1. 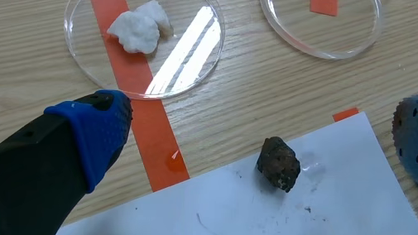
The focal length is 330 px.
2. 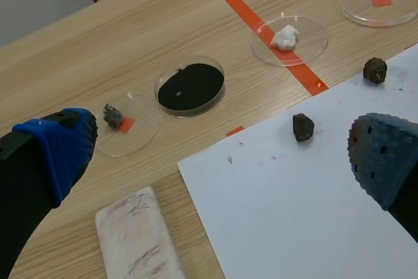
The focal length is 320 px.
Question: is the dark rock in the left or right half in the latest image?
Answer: left

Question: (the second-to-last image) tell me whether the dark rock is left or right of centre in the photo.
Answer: right

